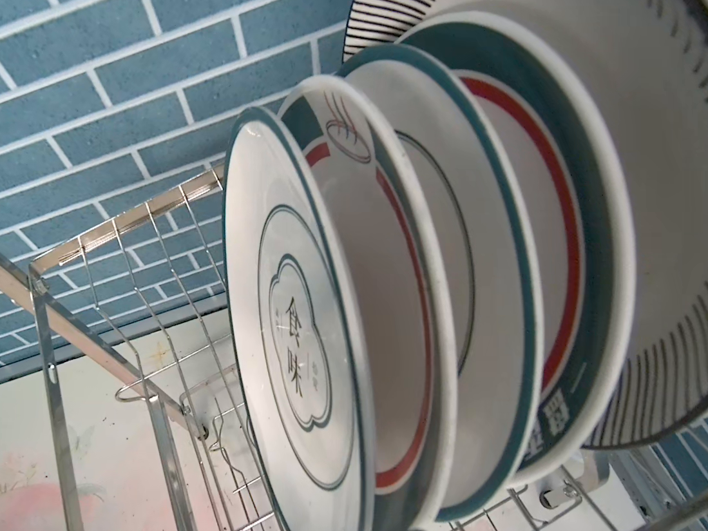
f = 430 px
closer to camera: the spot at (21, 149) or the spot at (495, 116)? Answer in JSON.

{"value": "spot at (495, 116)"}

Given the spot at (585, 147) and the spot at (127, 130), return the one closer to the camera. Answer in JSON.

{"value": "spot at (585, 147)"}

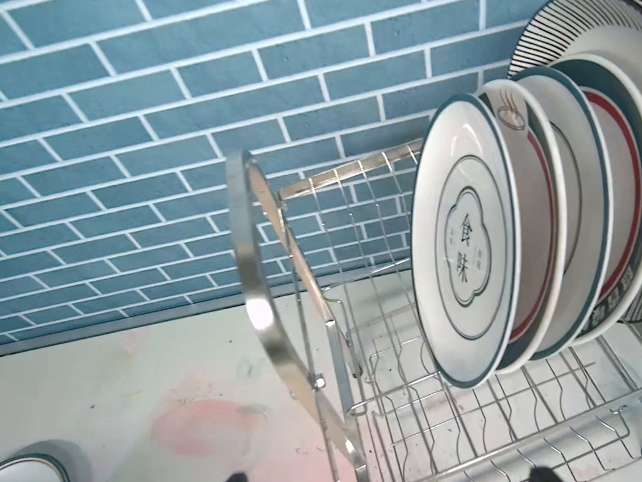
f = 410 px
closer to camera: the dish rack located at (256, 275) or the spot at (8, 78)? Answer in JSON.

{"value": "dish rack located at (256, 275)"}

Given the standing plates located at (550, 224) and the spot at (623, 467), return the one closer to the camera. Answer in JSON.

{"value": "standing plates located at (550, 224)"}

